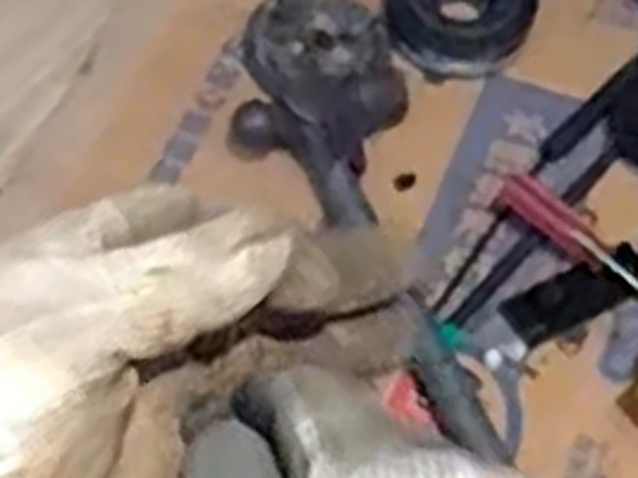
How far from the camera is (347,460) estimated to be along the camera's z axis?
31.8 centimetres

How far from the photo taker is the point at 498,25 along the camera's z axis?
40.65 inches

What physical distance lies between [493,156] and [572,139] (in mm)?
59

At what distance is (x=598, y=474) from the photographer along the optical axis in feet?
2.838

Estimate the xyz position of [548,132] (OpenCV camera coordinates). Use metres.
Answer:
(0.161, -0.074, 1.012)

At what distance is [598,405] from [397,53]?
294 millimetres

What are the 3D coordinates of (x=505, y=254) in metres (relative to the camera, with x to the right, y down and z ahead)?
(0.122, 0.010, 0.945)

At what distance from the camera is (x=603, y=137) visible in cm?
100.1

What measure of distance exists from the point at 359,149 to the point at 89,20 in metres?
0.232

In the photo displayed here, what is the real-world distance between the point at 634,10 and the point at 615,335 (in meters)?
0.288

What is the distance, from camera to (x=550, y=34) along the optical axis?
41.57 inches

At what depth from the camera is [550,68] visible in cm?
104.0

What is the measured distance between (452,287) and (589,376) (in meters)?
0.105

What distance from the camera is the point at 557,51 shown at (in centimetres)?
105.0

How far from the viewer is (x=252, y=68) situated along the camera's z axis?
101.8cm

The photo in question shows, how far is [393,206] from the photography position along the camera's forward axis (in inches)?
37.74

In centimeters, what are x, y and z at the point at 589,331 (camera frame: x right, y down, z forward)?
(17.2, 5.9, 91.5)

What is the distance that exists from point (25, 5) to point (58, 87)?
0.092 meters
